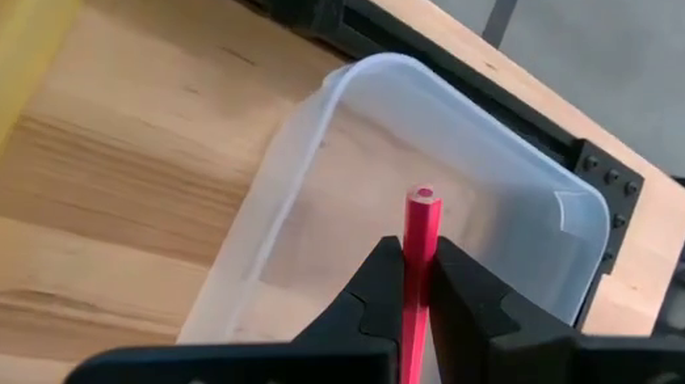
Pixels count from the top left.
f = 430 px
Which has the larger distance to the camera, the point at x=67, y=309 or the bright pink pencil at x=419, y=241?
point at x=67, y=309

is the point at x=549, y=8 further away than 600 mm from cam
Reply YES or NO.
YES

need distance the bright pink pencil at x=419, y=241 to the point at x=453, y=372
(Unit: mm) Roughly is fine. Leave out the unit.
28

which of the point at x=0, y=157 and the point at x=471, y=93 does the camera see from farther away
point at x=471, y=93

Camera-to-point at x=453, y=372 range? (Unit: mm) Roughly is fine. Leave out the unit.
73

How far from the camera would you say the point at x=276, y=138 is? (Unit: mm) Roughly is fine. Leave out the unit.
173

